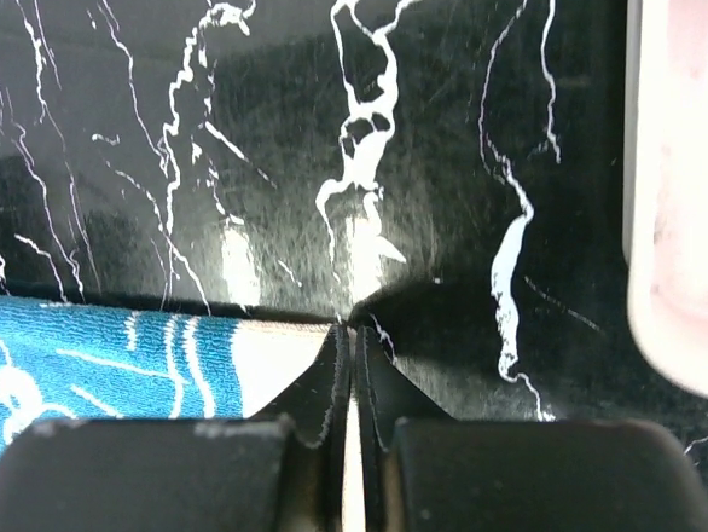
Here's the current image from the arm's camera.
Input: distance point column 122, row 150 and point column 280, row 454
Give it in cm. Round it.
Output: 17 centimetres.
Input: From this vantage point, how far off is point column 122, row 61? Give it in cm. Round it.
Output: 16 centimetres.
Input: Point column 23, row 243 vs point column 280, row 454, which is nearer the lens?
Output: Point column 280, row 454.
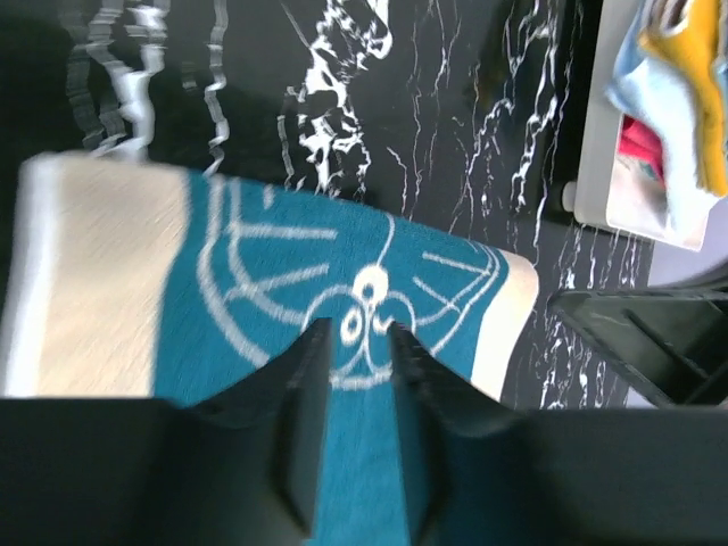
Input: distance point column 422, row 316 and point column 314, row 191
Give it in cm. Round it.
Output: 12 centimetres.
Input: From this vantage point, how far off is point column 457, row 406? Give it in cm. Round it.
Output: 8 centimetres.
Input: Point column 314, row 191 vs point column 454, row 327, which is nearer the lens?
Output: Point column 314, row 191.
